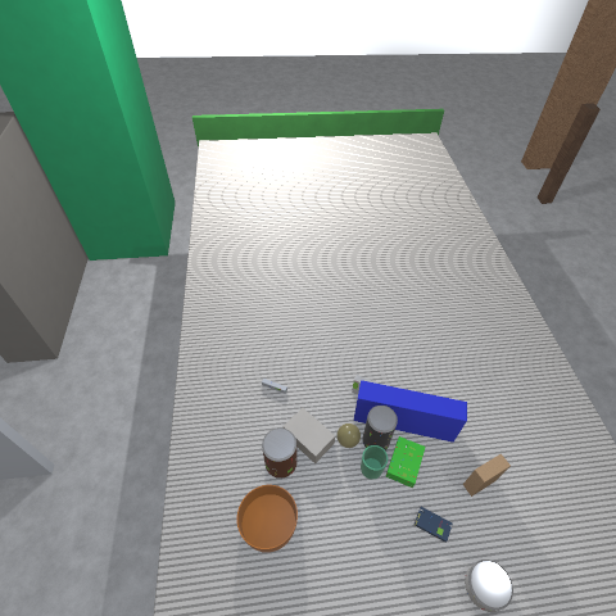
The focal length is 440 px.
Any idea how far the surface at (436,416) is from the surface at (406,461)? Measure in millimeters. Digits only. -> 125
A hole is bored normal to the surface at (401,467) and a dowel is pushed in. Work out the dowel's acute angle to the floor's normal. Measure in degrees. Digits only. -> 0
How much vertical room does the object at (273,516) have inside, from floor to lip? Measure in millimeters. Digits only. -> 46
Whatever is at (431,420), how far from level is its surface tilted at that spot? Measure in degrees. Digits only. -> 89
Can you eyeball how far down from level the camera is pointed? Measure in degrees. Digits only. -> 50
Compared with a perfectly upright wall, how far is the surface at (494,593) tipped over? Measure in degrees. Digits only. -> 90
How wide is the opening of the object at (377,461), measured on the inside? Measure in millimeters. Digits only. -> 50
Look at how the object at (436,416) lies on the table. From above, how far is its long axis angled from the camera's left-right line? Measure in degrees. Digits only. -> 14
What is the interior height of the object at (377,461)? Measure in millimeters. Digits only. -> 63
